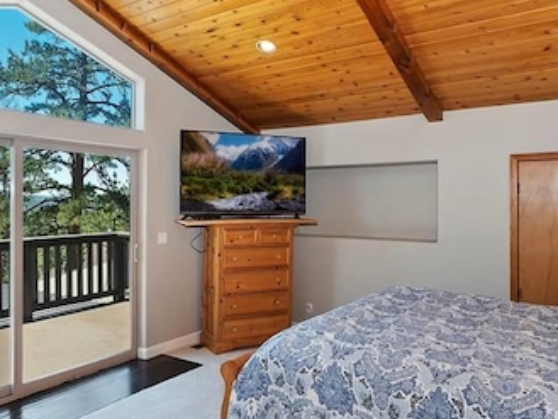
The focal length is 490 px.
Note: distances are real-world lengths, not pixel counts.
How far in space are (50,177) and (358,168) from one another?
11.0 feet

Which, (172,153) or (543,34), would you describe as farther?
(172,153)

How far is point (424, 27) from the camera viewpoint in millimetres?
3523

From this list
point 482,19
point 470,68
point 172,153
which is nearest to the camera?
point 482,19

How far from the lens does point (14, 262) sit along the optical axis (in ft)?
11.4

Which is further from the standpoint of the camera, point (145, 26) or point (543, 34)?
point (145, 26)

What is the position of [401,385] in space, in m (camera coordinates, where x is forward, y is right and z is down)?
(1.86, 0.45, 0.65)

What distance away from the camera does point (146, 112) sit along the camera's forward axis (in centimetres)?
437

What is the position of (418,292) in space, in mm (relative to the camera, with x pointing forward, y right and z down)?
(3255, 896, 536)

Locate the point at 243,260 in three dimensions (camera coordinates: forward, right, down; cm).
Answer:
(464, -35, 48)

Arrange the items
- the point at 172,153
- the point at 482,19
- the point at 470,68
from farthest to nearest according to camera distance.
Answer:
the point at 172,153 → the point at 470,68 → the point at 482,19

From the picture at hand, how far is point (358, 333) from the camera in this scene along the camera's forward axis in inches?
89.6

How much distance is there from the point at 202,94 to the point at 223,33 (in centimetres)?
104

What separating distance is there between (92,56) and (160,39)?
595 mm

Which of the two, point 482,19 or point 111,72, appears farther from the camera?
point 111,72

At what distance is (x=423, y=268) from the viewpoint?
4.86 meters

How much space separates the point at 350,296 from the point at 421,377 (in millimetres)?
3472

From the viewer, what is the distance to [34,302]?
3760 millimetres

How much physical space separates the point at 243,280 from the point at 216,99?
190 centimetres

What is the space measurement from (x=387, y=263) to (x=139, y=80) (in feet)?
9.84

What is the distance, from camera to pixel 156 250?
4.54 m

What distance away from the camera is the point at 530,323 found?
105 inches

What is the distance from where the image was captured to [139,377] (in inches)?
155
